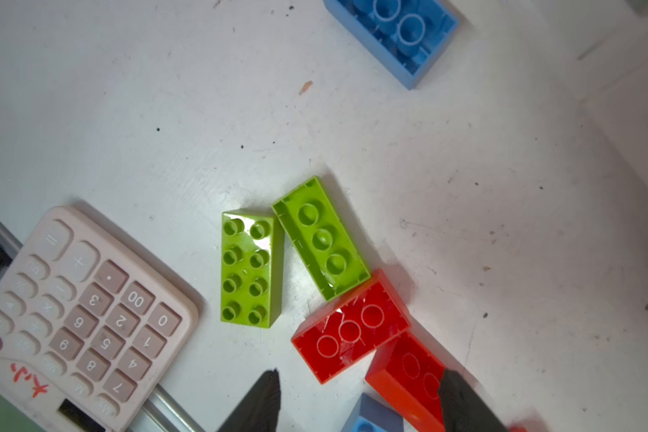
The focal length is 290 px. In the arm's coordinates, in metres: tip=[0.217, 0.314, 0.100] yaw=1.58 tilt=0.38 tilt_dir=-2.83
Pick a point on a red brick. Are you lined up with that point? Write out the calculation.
Red brick: at (409, 381)
Spot straight below the gripper: (367, 306)
Offset right in the picture ≈ 0.024 m
Offset up in the picture ≈ -0.036 m
Picture right, in the arm's axes = (cos(yaw), sin(yaw)) = (cos(1.58), sin(1.58)) = (-0.009, 1.000)
Picture up, in the arm's axes = (-sin(yaw), cos(yaw)) = (-1.000, -0.009)
Move = offset right · picture right + offset up · picture up = 0.024 · (-0.009, 1.000) + (-0.036) · (-1.000, -0.009) = (0.036, 0.024) m
New position = tip + move = (0.217, 0.314) + (0.036, 0.024) = (0.253, 0.338) m
Distance to move = √(0.036² + 0.024²) = 0.043 m
Lined up (within 0.02 m)? 0.043 ≥ 0.02, so no
